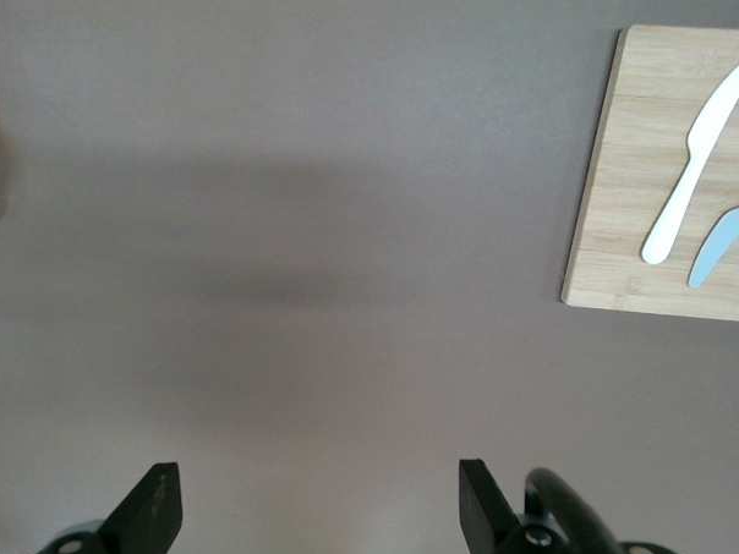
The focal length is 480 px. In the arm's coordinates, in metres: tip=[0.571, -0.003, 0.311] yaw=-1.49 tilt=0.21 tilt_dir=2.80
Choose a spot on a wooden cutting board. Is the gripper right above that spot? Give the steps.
Wooden cutting board: at (667, 70)
Where the gripper would land: (363, 260)
Offset right in the picture ≈ 0.248 m
Offset up in the picture ≈ 0.164 m
Picture right, in the arm's axes = (cos(yaw), sin(yaw)) = (cos(-1.49), sin(-1.49)) = (0.081, -0.997)
Picture up, in the arm's axes = (-sin(yaw), cos(yaw)) = (0.997, 0.081)
Move = offset right × picture right + offset up × picture up = 0.248 × (0.081, -0.997) + 0.164 × (0.997, 0.081) = (0.184, -0.234) m
New position = tip + move = (0.571, -0.003) + (0.184, -0.234) = (0.755, -0.237) m
Distance to move = √(0.184² + (-0.234)²) = 0.298 m
Lined up (within 0.02 m)? 0.298 ≥ 0.02, so no
